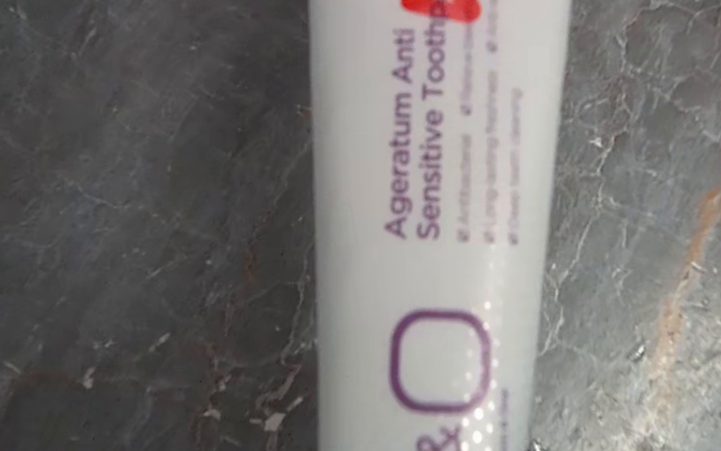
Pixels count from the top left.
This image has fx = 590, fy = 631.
1. Next, the distance between pixel (233, 364) and pixel (243, 51). Answer in centimetres. Answer in JSON.
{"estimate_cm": 7.8}
2. Compute the depth of pixel (233, 364) in camera coordinates. Answer in centimetres. Answer in JSON.
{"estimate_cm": 15.9}
3. Guess how far pixel (385, 244) is from the lens. Answer in centimetres. Answer in JSON.
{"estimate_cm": 7.6}
